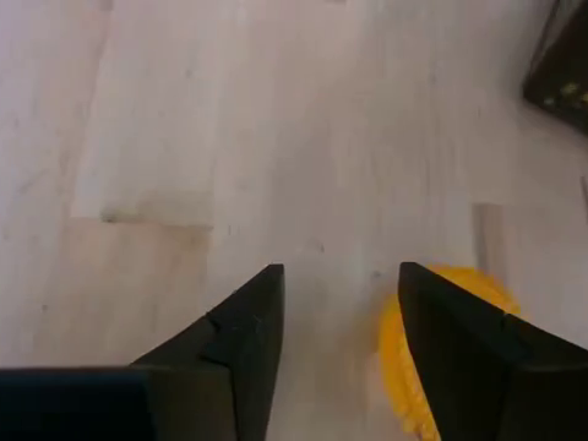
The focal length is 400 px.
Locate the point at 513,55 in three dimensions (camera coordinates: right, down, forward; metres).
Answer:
(0.087, -0.065, 0.152)

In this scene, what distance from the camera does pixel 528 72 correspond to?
5.64 inches

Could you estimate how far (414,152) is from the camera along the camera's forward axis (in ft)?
0.452

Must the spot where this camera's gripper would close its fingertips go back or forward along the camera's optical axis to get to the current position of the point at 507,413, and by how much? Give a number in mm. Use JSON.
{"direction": "back", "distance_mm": 50}

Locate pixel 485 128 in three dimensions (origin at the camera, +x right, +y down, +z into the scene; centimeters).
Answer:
(7.0, -3.4, 14.2)

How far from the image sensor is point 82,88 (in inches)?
5.39

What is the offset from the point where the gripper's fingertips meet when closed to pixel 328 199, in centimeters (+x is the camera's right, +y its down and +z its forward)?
(-0.4, -2.4, 2.3)

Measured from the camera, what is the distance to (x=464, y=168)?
13.7cm

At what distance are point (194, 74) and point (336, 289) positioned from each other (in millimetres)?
89

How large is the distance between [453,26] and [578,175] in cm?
7.5

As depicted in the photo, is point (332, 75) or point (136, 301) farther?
point (332, 75)

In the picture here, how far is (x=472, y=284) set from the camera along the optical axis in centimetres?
12.1

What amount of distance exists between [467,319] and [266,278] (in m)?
0.045

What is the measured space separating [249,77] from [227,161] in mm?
33

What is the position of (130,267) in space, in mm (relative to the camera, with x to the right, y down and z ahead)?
(-49, 14, 122)

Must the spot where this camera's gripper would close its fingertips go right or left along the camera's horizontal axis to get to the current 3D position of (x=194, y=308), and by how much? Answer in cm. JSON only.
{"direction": "left", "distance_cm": 4.5}

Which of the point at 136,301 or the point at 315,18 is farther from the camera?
the point at 315,18

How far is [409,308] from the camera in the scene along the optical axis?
9.8cm

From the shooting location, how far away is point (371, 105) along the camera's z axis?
0.465 ft

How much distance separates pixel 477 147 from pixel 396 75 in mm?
40

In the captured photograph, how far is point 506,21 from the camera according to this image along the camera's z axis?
156 mm

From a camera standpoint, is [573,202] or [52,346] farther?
[573,202]

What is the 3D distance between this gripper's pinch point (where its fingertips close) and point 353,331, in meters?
0.020

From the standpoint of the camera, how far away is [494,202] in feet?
0.441

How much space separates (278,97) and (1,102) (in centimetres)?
9.1
